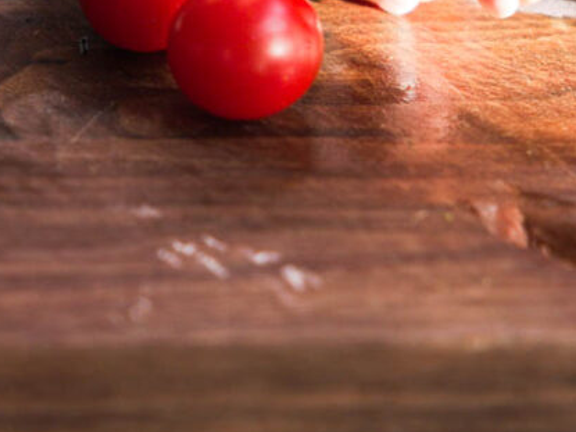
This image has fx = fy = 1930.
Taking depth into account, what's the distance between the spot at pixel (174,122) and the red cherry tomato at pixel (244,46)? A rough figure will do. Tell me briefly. Straight line: 2 centimeters.
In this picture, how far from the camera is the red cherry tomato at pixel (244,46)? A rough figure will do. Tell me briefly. Approximately 31 centimeters.
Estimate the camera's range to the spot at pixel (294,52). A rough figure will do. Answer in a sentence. It's 31 centimeters away.
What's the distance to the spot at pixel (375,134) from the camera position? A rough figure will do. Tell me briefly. 32 centimeters from the camera.
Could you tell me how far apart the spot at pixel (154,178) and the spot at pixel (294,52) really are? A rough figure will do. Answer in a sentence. That's roughly 3 centimeters.
